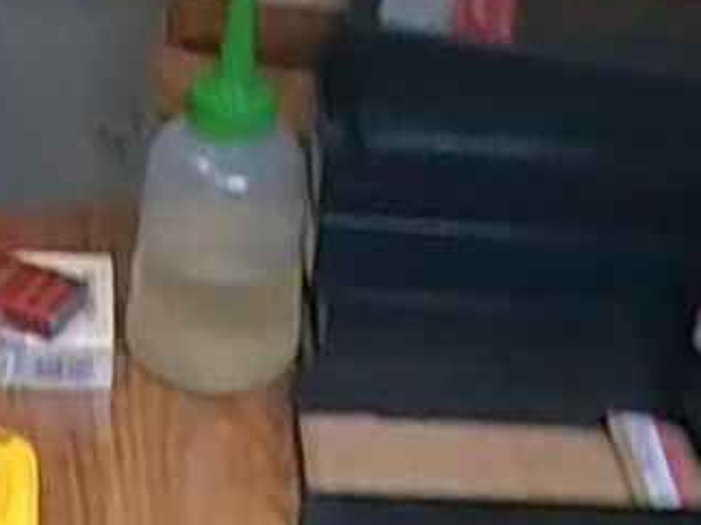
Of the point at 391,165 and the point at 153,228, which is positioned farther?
the point at 153,228

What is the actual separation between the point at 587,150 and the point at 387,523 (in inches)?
5.47

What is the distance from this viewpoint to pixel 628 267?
54.6 centimetres

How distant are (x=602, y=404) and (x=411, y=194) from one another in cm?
11.6

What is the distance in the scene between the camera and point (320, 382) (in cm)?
55.8

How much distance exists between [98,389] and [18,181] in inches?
14.40

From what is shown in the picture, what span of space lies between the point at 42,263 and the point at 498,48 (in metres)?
0.198

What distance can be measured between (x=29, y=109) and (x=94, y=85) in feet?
0.142

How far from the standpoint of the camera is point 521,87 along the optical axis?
502 mm

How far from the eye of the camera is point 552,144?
0.515 metres

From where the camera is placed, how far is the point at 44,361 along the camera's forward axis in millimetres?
555

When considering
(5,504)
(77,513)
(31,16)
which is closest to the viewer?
(5,504)

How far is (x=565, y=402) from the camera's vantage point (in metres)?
0.570

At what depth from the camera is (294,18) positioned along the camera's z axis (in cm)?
58.5

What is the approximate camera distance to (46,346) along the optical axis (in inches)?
21.63

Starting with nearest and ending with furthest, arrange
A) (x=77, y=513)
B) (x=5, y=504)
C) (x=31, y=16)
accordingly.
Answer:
(x=5, y=504) → (x=77, y=513) → (x=31, y=16)

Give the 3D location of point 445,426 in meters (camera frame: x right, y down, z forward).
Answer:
(0.034, 0.059, 0.565)

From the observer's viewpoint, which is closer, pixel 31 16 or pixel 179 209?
pixel 179 209

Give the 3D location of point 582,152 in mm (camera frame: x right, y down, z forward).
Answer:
(75, -36, 519)

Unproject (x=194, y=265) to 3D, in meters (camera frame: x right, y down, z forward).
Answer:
(-0.058, 0.001, 0.569)

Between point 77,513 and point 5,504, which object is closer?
point 5,504

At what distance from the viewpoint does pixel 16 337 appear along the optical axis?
54.9cm

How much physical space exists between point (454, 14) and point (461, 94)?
0.99 inches
